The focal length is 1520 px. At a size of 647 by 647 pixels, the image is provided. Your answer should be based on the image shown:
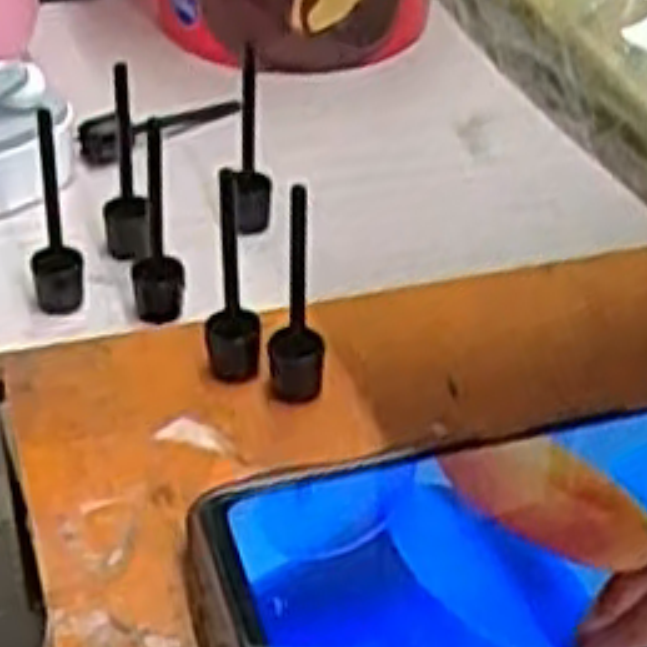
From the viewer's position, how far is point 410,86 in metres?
0.553

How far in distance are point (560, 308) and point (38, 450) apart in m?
0.155

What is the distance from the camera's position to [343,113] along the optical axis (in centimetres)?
53.2

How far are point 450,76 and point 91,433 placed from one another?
23.0 cm

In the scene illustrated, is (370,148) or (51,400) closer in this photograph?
(51,400)

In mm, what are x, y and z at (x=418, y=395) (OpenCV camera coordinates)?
(26, 19, 412)

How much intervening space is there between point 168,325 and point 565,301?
0.115 m

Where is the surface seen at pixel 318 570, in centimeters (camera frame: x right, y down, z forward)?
(-0.1, 5.5, 34.4)

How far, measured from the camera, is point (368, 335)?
0.435 m

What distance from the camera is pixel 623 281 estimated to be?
0.446m

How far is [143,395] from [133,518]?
4.5 cm

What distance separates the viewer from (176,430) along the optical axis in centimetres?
39.5

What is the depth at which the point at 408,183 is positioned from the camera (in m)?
0.500

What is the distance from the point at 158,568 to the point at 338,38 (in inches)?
10.33

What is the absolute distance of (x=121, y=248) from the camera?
1.490ft

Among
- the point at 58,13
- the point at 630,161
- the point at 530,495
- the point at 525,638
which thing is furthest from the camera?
the point at 58,13

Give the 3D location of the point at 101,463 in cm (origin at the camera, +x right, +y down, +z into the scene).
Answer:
(-5.6, 3.5, 38.5)

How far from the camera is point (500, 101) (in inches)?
21.13

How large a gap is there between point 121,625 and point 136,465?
2.02 inches

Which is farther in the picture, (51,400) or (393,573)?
(51,400)

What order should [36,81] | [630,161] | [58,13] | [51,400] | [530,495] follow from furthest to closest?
[58,13] > [36,81] > [51,400] > [530,495] > [630,161]

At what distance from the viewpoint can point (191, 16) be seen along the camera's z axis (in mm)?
562

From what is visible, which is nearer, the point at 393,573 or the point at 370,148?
the point at 393,573
